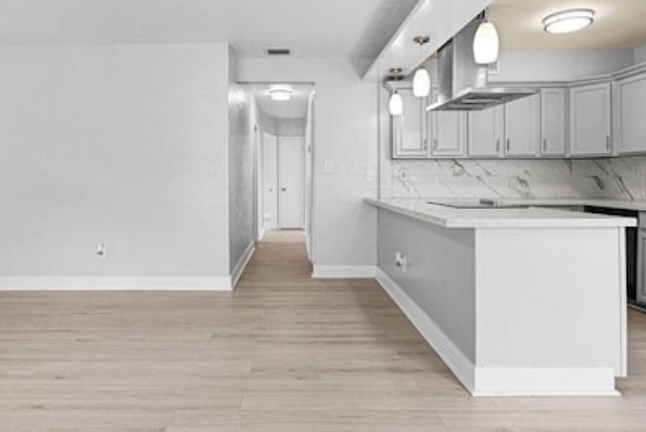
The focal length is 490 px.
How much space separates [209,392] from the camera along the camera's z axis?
2.51 metres

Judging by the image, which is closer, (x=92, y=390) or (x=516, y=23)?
(x=92, y=390)

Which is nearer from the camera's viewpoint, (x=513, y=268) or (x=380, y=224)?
(x=513, y=268)

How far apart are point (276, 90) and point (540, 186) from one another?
3.65 meters

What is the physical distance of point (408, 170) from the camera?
557 centimetres

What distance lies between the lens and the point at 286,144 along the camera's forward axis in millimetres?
11020

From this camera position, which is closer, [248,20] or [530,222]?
[530,222]

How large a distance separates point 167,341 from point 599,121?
448 cm

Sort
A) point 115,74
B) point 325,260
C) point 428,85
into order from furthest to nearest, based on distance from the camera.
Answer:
point 325,260
point 115,74
point 428,85

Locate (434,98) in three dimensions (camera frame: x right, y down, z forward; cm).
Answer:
(88, -94, 391)

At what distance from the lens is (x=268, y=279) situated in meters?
5.42

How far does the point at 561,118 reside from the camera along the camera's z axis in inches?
206

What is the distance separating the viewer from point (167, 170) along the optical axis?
15.7ft

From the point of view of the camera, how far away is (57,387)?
252cm

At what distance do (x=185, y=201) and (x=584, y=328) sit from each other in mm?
3557

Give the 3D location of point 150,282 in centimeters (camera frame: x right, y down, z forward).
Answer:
(-172, 65, 482)

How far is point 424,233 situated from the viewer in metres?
3.47

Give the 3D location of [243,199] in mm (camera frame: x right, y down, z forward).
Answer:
(-1026, -221, 6243)

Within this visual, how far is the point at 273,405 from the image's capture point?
7.81 ft

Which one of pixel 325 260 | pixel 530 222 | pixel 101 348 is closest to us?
pixel 530 222

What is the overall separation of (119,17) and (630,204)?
463 cm

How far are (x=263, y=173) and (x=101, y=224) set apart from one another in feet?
19.5

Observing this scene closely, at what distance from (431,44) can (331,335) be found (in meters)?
2.42
